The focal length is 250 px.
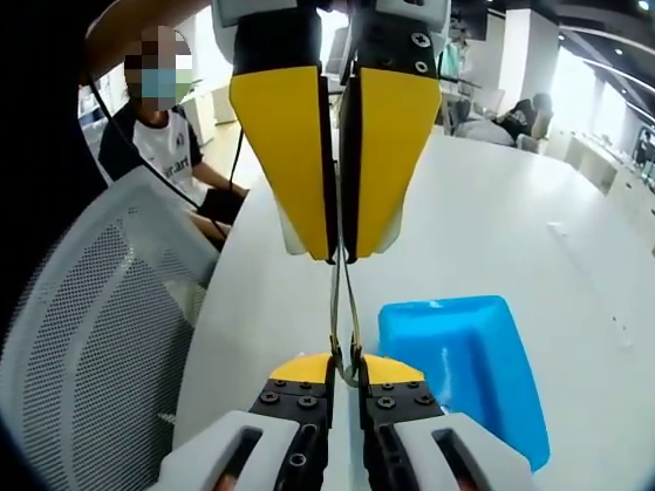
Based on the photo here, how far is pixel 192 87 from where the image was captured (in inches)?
112.79

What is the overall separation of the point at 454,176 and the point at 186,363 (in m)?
0.550

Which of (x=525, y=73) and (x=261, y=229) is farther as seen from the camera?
(x=525, y=73)

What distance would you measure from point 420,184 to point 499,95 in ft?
10.932

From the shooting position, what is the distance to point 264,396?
0.222 feet

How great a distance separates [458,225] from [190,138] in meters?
0.863

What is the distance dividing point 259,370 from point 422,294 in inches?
7.33

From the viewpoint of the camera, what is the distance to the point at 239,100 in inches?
1.80

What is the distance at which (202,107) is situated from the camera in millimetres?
2573

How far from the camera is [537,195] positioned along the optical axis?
1.363ft

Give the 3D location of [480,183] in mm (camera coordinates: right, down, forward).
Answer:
(322, -133, 440)

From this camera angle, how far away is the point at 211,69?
2.996m

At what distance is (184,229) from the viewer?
0.271m

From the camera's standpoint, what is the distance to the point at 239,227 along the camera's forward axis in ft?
1.151

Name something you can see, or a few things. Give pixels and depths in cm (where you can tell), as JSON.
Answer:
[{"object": "blue container", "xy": [470, 362], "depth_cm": 18.8}, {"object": "person", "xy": [165, 134], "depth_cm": 58.6}, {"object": "white mesh chair", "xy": [83, 346]}]

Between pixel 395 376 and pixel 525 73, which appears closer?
pixel 395 376

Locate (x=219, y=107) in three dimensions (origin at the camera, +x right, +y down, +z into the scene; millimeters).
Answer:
(-1724, -2126, 3165)

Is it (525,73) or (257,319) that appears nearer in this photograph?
(257,319)
